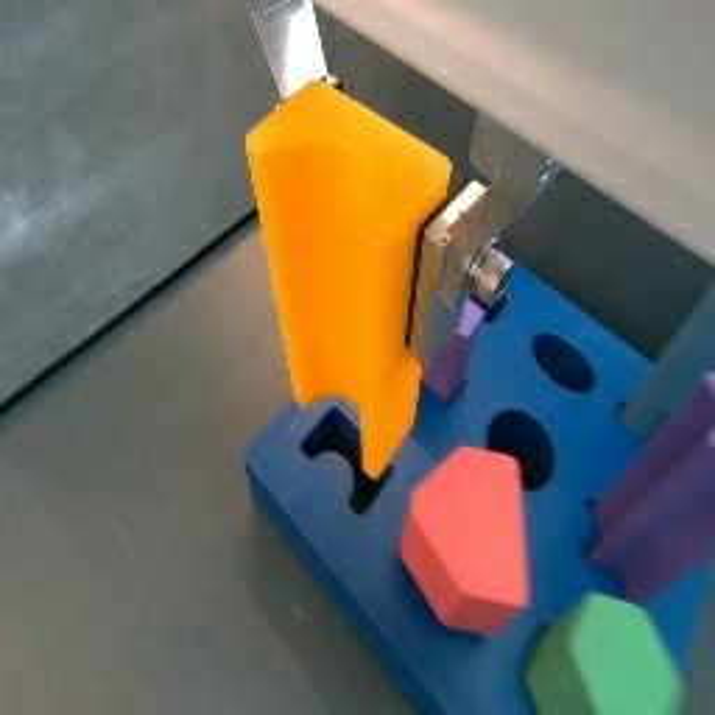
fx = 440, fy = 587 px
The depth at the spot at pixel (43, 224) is 33.2 centimetres.
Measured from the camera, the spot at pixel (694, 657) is 26.5 centimetres away.
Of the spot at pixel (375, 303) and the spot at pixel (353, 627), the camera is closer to the spot at pixel (375, 303).
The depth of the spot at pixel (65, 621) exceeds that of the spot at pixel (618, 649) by 8.7 centimetres.
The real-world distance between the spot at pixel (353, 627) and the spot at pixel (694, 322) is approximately 22.4 centimetres.
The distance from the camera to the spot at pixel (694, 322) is 22.5 centimetres.
